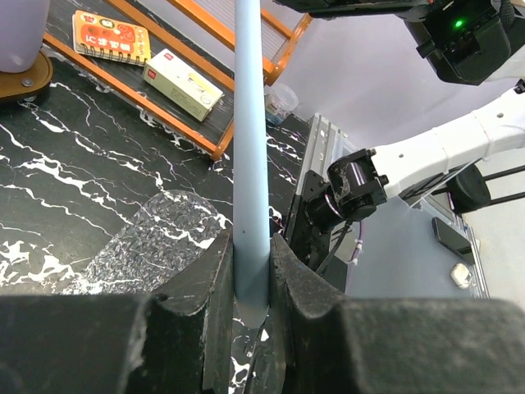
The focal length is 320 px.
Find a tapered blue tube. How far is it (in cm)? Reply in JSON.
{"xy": [250, 162], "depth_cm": 11.7}
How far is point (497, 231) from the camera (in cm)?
225.7
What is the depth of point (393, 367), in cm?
2.9
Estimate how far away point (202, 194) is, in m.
0.455
